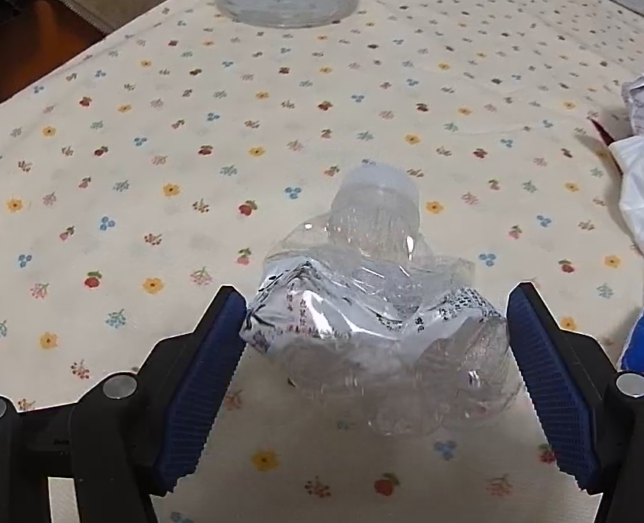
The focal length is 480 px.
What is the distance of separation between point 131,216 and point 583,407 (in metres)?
0.18

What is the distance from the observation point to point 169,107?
247 millimetres

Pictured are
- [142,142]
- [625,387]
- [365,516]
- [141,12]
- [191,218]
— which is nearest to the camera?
[625,387]

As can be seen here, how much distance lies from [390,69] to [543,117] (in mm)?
104

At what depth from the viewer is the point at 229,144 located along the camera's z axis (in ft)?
0.75

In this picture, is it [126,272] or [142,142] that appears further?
[142,142]

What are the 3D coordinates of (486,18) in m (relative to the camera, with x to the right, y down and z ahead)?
(0.141, -0.207, 0.355)

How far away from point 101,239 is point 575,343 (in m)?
0.18

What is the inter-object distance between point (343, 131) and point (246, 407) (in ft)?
0.50

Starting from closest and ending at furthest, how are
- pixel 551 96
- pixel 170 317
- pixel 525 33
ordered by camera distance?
1. pixel 170 317
2. pixel 551 96
3. pixel 525 33

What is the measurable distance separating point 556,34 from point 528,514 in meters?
0.38

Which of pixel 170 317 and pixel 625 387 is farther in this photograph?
pixel 170 317

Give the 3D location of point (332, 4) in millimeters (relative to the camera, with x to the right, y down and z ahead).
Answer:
(5, -189, 316)

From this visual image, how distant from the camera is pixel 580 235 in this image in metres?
0.20

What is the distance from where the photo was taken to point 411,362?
108 millimetres

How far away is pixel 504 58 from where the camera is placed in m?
0.31

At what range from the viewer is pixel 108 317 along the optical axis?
0.540ft

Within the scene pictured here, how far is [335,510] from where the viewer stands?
0.427 feet

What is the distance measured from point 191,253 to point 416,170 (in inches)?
4.48

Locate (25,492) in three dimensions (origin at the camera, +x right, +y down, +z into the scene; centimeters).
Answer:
(-5.3, 4.4, 6.6)

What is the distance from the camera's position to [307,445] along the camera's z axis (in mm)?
143

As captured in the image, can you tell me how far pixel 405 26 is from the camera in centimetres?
32.7

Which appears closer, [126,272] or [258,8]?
[126,272]
